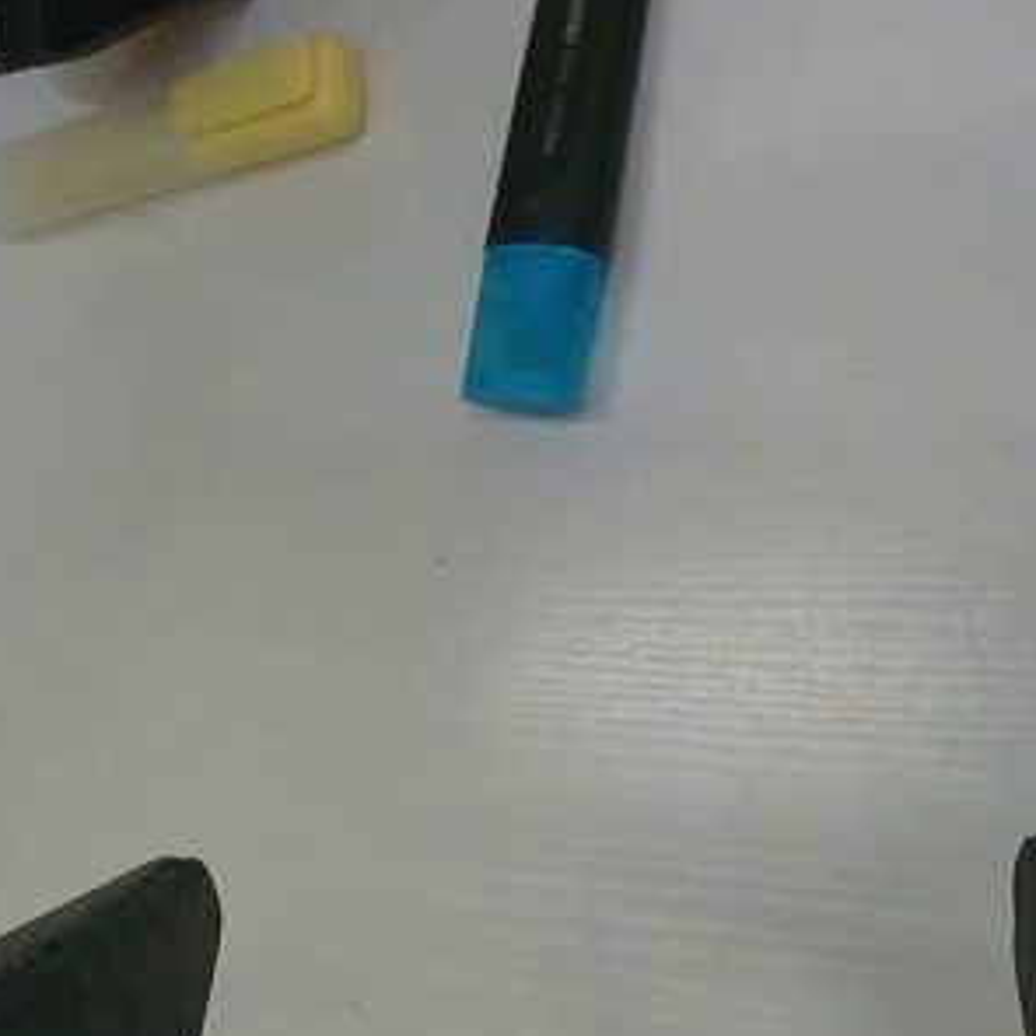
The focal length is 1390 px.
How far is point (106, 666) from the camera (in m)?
0.34
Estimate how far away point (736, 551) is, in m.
0.28
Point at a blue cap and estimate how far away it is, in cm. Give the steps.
Pixel: (537, 292)
Edges: (522, 409), (550, 247)
Apparent span = sqrt((550 - 522)**2 + (409 - 247)**2) = 164 px
True span ~ 3.3 cm
Distance from the camera = focal length * true span / apparent span = 1390 * 3.3 / 164 = 28.0 cm
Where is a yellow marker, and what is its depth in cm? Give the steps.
Pixel: (288, 99)
Edges: (153, 97), (179, 188)
Apparent span = sqrt((179 - 153)**2 + (188 - 97)**2) = 95 px
True span ~ 2.2 cm
Distance from the camera = focal length * true span / apparent span = 1390 * 2.2 / 95 = 32.2 cm
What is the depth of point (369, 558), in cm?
31.2
